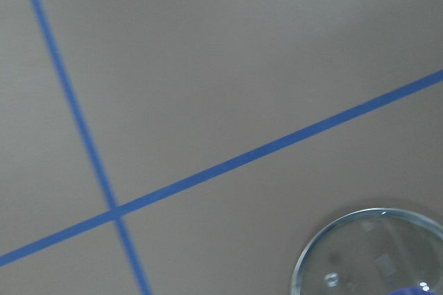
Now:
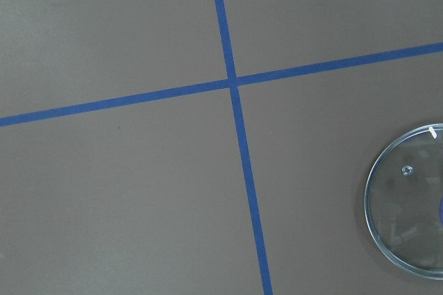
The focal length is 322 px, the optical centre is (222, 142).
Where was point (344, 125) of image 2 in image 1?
[250, 233]
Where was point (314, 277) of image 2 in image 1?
out of view
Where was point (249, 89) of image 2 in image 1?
[135, 216]
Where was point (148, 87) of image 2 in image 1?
[25, 239]
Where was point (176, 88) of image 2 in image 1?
[55, 234]
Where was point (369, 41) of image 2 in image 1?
[254, 132]
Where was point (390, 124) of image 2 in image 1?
[303, 220]
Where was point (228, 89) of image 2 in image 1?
[112, 222]
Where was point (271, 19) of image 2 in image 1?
[143, 133]
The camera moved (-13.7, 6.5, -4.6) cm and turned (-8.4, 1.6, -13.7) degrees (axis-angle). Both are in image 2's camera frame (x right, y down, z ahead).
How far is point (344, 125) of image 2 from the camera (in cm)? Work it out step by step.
Same point in image 1: (250, 233)
Lens distortion: small
Without the rotation = (250, 233) rotated by (8.4, -1.6, 13.7) degrees = (224, 187)
Disparity in x = 224 - 344 = -120 px
Pixels from centre = 224 - 222 = 2 px
Depth = (focal length × move right - pixels from centre × move ahead) / disparity = (322 × (-13.7) - 2 × (-4.6)) / (-120) = (-4411.4 - (-9.2)) / (-120) = -4402.2 / (-120) = 36.7 cm
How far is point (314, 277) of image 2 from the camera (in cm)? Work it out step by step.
Same point in image 1: out of view, so can't triangulate
Depth ≈ 37.2 cm
